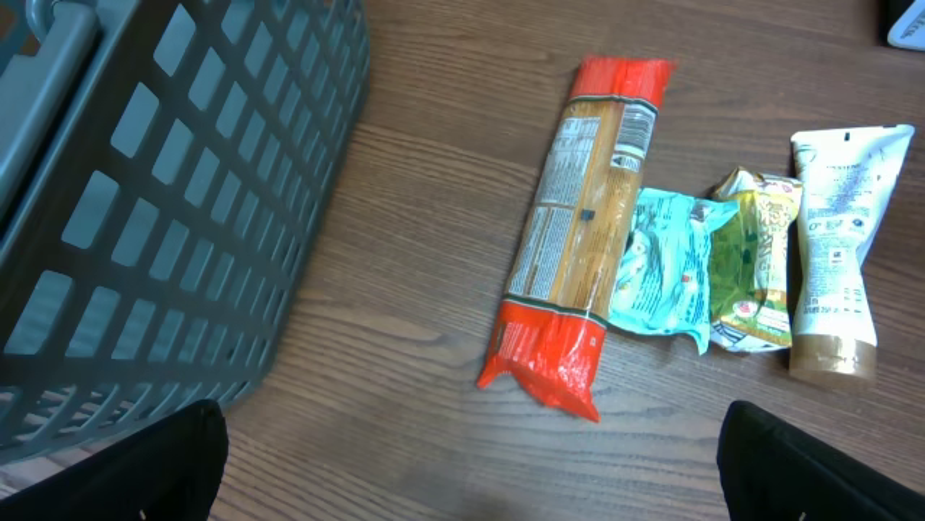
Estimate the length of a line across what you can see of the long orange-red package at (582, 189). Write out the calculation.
Real span ≈ 28.2 cm
Opposite edges: (538, 398), (610, 58)
Span in pixels = √((610 − 538)² + (398 − 58)²) = 348 px
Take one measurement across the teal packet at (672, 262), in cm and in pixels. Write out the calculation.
Real span ≈ 10.9 cm
Opposite edges: (656, 335), (687, 196)
Span in pixels = √((687 − 656)² + (335 − 196)²) = 142 px
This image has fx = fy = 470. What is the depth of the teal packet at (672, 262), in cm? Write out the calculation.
Depth = focal length × real span ÷ span in pixels = 470 × 10.9 ÷ 142 = 36.1 cm
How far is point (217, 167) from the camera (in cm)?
22.0
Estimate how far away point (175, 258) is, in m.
0.208
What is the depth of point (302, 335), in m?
0.378
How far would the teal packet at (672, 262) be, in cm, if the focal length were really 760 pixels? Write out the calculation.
Depth = focal length × real span ÷ span in pixels = 760 × 10.9 ÷ 142 = 58.3 cm
